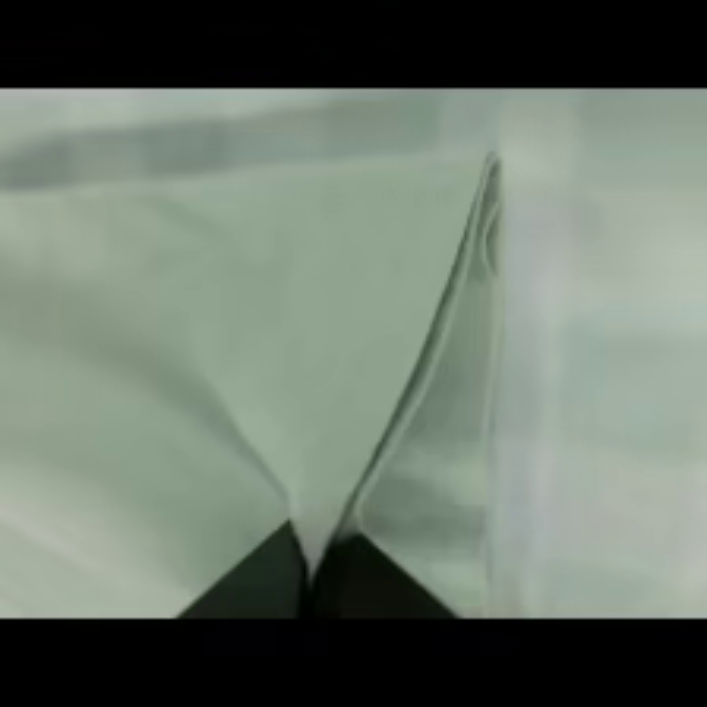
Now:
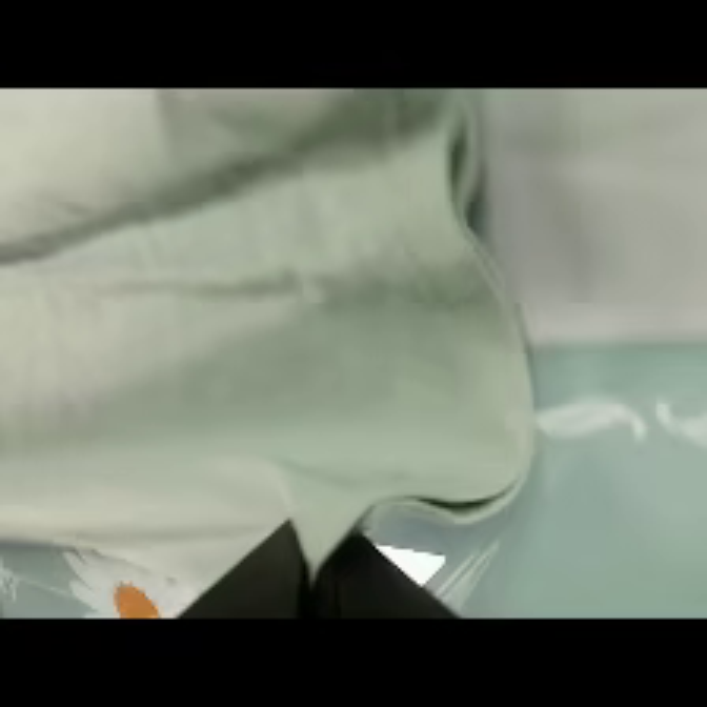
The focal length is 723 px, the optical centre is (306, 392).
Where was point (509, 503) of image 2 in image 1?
out of view
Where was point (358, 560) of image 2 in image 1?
on the gripper
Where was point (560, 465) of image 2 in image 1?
out of view
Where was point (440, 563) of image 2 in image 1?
out of view
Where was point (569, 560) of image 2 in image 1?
out of view
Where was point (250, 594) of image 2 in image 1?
on the gripper
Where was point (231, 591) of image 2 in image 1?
on the gripper
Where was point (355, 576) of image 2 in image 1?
on the gripper
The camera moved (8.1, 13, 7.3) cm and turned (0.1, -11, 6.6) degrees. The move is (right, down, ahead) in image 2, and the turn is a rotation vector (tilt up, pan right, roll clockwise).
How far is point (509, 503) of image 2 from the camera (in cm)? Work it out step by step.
Match in image 1: out of view, so can't triangulate
Depth by eye ~ 21.0 cm
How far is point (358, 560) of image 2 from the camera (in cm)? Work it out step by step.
Match in image 1: it moves with the camera, so can't triangulate
Depth by eye ~ 15.9 cm
